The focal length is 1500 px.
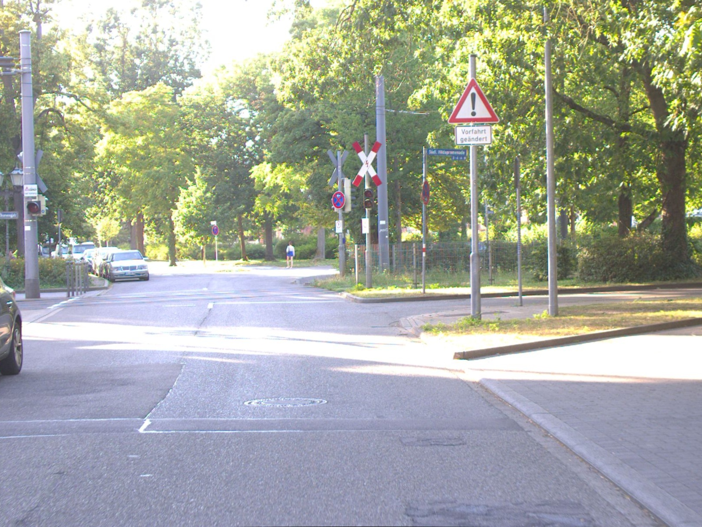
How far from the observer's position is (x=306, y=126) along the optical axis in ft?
190

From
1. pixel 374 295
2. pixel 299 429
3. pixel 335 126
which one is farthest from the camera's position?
pixel 335 126

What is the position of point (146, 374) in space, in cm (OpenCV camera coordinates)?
(-236, 127, 1740)

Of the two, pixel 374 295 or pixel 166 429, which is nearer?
pixel 166 429

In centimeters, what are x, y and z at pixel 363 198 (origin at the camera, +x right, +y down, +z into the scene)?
(42, -219, 5090)

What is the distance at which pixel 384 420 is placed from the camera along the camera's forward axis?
42.1ft

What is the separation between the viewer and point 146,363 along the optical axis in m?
18.9

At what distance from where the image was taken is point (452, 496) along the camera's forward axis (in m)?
9.03

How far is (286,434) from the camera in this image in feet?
39.1

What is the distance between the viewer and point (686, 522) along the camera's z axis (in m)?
7.90

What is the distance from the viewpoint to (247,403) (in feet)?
46.4

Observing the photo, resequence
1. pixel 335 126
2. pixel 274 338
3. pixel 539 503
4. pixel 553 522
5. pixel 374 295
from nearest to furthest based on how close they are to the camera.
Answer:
pixel 553 522, pixel 539 503, pixel 274 338, pixel 374 295, pixel 335 126

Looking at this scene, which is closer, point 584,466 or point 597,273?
point 584,466

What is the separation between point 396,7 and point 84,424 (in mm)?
17496

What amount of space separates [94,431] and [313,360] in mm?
7508

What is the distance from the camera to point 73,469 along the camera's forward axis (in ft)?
33.1

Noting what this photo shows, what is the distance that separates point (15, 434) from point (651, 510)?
18.4 feet

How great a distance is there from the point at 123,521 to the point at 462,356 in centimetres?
1124

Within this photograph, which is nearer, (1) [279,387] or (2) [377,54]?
(1) [279,387]

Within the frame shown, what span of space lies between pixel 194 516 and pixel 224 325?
774 inches

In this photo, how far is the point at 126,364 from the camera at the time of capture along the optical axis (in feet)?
62.2

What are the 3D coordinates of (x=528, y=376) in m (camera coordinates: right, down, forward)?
(1.92, 1.22, 16.34)

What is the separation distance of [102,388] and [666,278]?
2351 centimetres
